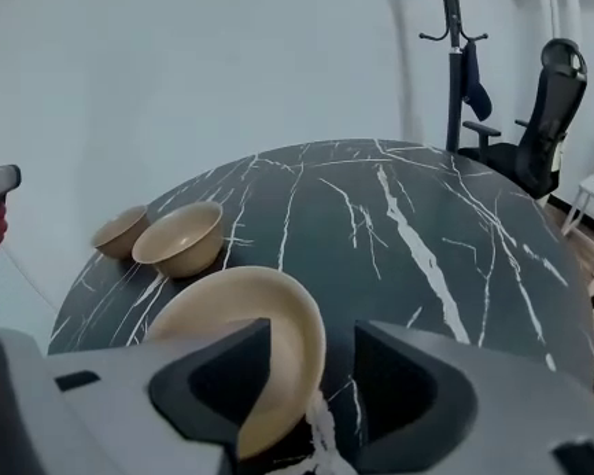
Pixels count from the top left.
farther target (the point at 243,299, the point at 335,254)	the point at 335,254
dist the point at 484,187 to the point at 302,246	0.29 meters
the point at 243,352 distance from lens	0.08 meters
